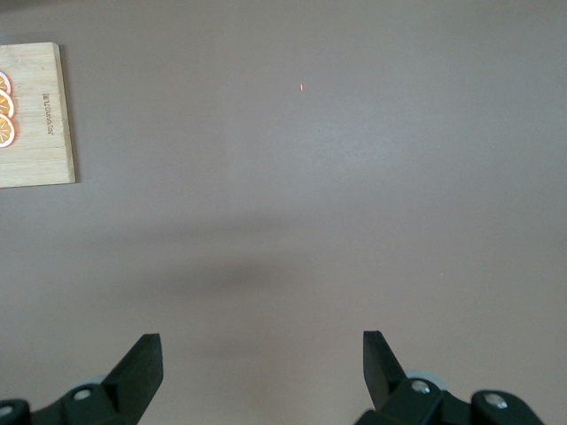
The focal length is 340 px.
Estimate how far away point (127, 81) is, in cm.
59.0
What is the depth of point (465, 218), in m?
0.600
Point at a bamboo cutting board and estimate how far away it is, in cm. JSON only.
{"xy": [36, 157], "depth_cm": 59.4}
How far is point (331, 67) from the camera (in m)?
0.578
